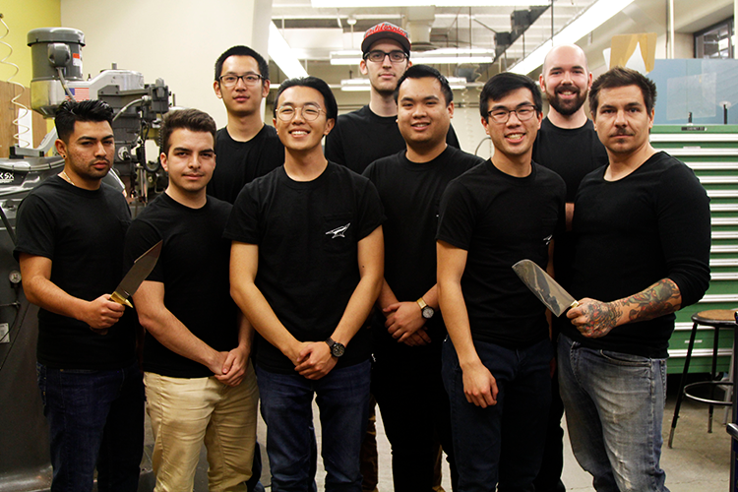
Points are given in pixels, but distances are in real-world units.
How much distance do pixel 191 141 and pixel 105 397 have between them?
88 cm

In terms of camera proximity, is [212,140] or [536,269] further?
[212,140]

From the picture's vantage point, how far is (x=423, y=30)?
8.09m

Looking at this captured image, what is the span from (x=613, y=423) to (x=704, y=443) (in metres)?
2.16

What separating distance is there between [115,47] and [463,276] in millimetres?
4700

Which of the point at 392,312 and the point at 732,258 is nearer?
the point at 392,312

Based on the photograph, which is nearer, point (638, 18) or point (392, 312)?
point (392, 312)

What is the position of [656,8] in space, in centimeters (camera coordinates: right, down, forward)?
(328, -271, 648)

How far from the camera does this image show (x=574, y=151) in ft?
6.78

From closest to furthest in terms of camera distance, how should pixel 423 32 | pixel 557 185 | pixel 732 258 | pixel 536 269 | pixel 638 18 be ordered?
pixel 536 269
pixel 557 185
pixel 732 258
pixel 638 18
pixel 423 32

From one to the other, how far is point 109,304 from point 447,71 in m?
10.1

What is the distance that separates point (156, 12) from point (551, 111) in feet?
13.8

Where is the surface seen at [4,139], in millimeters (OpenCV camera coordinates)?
(-2474, -725, 3859)

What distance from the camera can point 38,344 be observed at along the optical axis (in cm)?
190

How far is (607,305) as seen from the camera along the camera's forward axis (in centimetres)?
152

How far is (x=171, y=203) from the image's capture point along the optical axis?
5.88 feet

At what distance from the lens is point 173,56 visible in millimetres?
5031

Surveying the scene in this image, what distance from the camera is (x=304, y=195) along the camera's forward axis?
5.72ft

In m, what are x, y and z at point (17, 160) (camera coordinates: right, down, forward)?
(-1.44, -0.35, 2.32)

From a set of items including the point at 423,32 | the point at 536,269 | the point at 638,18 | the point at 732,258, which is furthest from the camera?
the point at 423,32

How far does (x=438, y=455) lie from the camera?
2.30 metres

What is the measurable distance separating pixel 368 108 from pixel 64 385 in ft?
4.77

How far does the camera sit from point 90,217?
1856 millimetres
